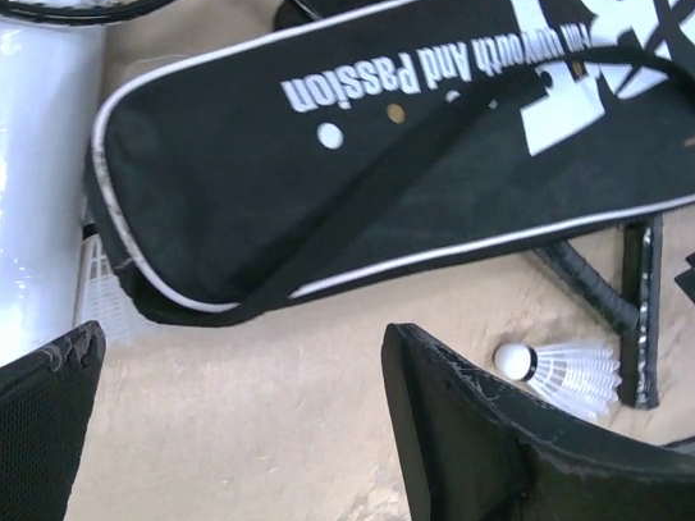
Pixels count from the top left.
Query: If only the left half of the picture were kept, would the shuttlecock near (567, 370) be cropped out?
A: no B: yes
Result: B: yes
Query: Should someone push the shuttlecock near (567, 370) leftward, as the camera sees it, to bring it within the gripper's reach?
A: no B: yes
Result: B: yes
Query: For a person standing where the camera is and facing the same way, which hand, right or left, is farther from the white tube near (21, 69)?
A: left B: right
Result: B: right
Query: Which is safer from a crop that removes the top part of the photo, the strap near (397, 169) or the shuttlecock near (567, 370)?
A: the strap B: the shuttlecock
Result: B: the shuttlecock
